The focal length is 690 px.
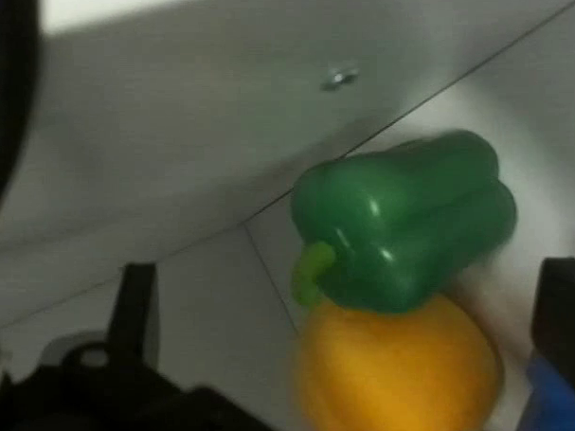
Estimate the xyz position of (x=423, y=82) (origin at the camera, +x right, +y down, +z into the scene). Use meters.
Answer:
(0.035, -0.035, 0.185)

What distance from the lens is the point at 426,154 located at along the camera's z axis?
0.194 m

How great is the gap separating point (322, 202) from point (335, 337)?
0.168 ft

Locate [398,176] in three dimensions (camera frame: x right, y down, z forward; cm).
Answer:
(2.8, -1.0, 18.3)

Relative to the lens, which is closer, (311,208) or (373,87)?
(373,87)

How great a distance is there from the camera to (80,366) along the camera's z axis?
108 mm

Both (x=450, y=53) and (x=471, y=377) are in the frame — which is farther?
(x=471, y=377)

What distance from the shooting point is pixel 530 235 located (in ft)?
0.680

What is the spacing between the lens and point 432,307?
218 mm

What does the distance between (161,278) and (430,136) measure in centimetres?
16.6

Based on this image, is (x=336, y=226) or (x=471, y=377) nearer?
(x=336, y=226)

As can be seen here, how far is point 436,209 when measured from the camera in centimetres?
18.7

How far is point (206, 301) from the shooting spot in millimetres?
339

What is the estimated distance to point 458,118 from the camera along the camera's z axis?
213mm

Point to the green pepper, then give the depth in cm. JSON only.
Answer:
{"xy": [410, 215], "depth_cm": 18.2}

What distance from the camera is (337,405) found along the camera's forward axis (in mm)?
211

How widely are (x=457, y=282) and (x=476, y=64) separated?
0.252ft

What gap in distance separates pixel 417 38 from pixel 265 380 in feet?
0.787
